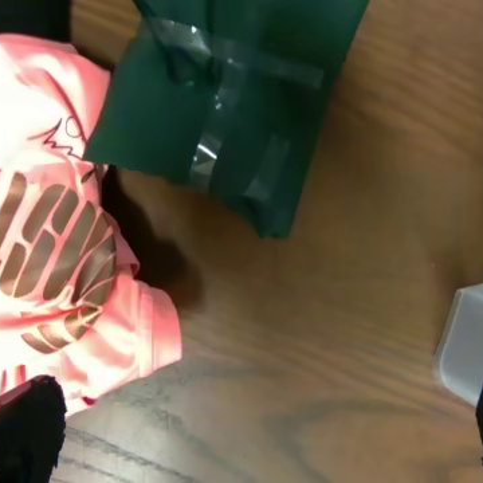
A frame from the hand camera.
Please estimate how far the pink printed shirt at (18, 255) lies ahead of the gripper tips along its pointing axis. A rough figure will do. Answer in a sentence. Measured along the approach axis, the fingertips are short of the pink printed shirt at (18, 255) by 123 mm.
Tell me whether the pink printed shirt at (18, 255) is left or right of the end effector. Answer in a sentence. To line up with the pink printed shirt at (18, 255), the gripper must shift left.
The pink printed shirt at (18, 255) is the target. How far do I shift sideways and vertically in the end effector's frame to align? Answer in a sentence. To center the pink printed shirt at (18, 255) on the tool axis, the gripper moves 123 mm left and 30 mm down.
